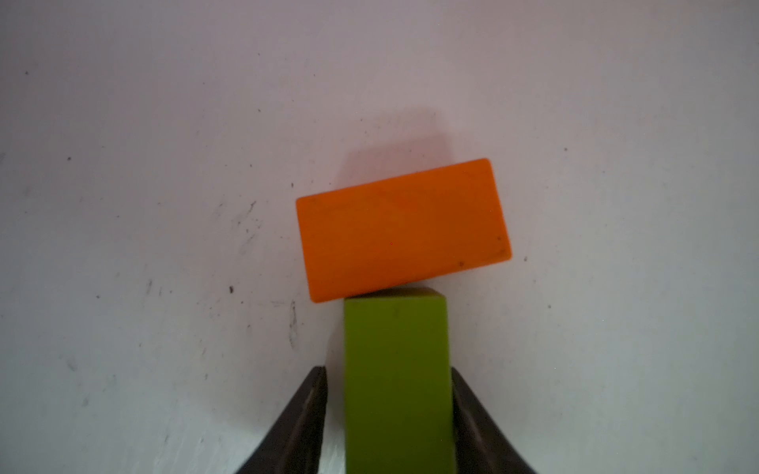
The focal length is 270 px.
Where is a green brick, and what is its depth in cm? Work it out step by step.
Position in the image: (399, 400)
Edge pixels: (345, 382), (451, 380)
Size in pixels = sqrt((451 - 345)**2 + (382 - 380)**2) = 106 px
Real size ~ 3.0 cm
Distance = focal length * real size / size in pixels = 270 * 3.0 / 106 = 7.6 cm
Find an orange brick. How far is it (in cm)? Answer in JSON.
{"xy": [412, 228], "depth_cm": 7.9}
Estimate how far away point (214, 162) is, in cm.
10.7
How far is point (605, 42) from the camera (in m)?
0.113
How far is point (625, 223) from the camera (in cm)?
10.4
